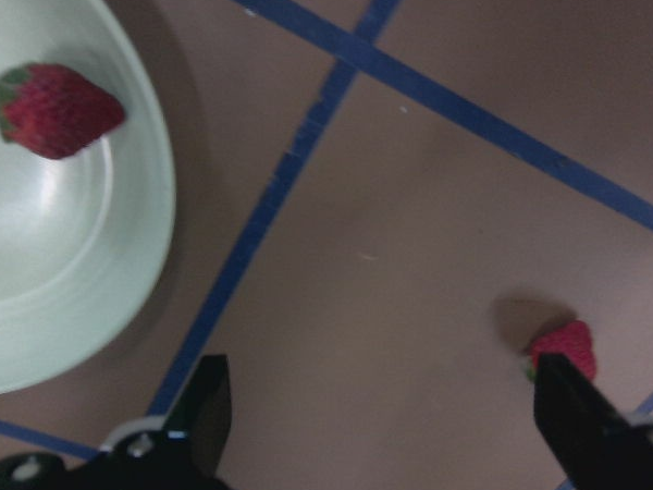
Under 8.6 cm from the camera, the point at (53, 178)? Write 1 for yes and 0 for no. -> 0
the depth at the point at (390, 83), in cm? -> I'd say 19.5 cm.
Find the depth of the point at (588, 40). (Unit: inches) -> I'd say 7.5 in.
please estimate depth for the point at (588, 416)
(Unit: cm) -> It's 11.0 cm away.
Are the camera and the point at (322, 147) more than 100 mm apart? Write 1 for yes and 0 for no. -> 1
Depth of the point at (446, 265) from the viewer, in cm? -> Roughly 23.0 cm from the viewpoint.
